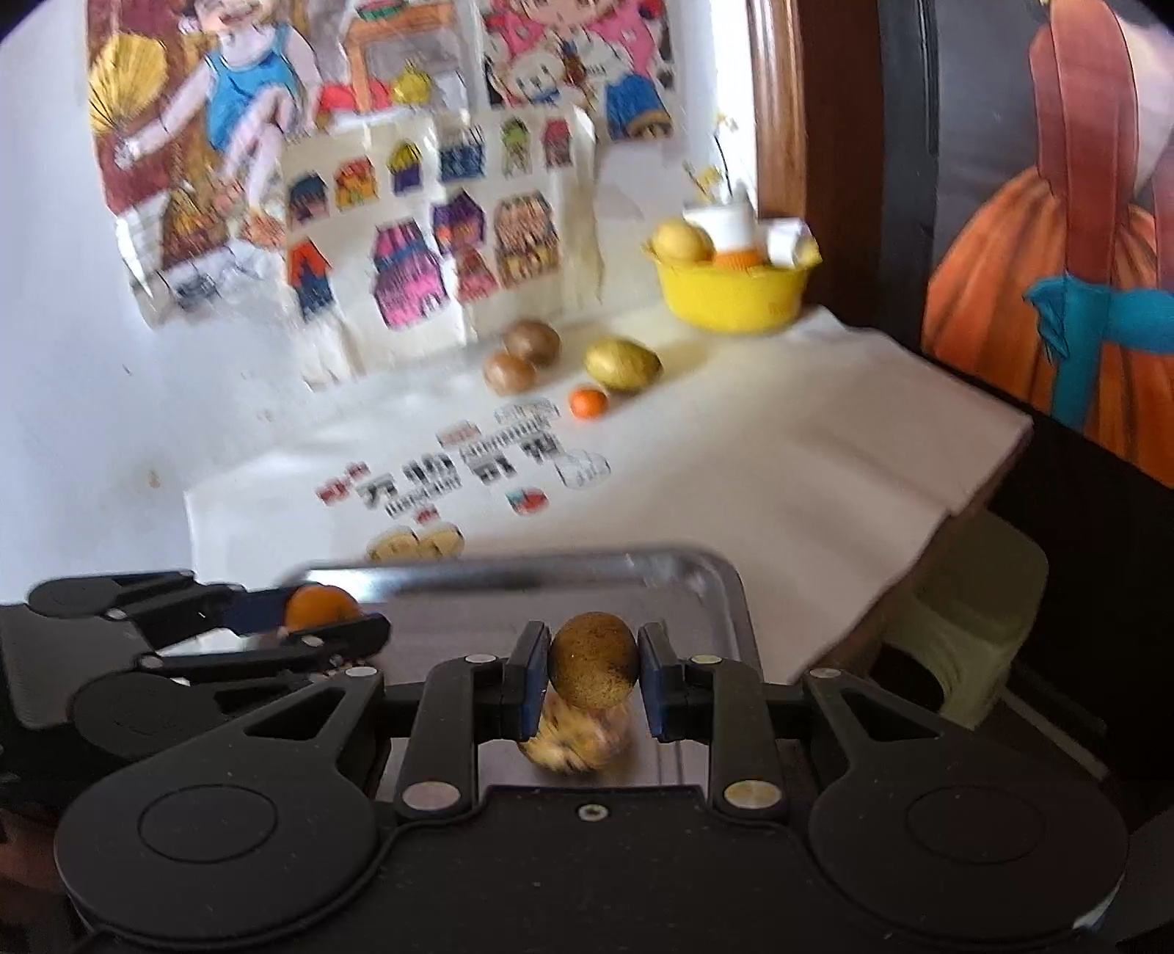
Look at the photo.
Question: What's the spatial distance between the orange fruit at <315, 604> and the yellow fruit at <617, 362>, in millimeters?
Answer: Around 369 mm.

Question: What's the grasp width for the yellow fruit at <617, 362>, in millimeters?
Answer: Somewhere near 69 mm.

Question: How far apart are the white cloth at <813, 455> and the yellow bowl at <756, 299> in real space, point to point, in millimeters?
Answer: My estimate is 228 mm.

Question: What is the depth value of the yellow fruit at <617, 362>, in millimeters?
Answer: 500 mm from the camera.

